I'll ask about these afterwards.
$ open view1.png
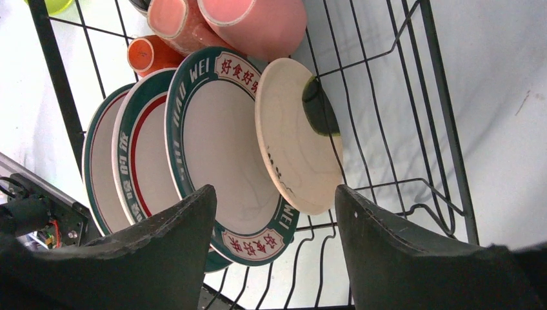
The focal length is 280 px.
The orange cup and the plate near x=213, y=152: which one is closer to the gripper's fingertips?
The plate

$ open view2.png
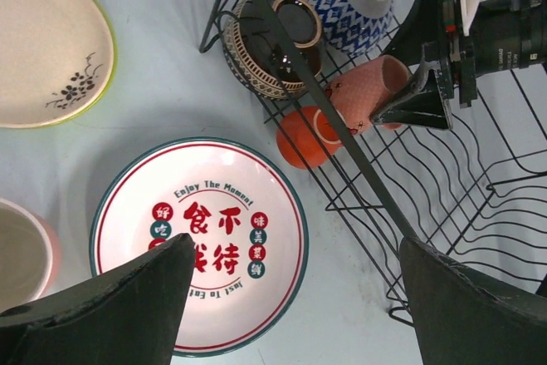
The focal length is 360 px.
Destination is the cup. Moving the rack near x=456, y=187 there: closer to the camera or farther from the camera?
Closer

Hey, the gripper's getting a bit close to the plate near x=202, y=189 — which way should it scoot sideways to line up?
Left

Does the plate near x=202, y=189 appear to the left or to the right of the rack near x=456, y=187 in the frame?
Left

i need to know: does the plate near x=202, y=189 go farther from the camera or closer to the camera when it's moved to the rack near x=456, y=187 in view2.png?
Farther

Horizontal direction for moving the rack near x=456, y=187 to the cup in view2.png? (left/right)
Left

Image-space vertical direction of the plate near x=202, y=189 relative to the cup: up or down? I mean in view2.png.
Up

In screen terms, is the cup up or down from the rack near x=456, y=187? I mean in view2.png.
Down

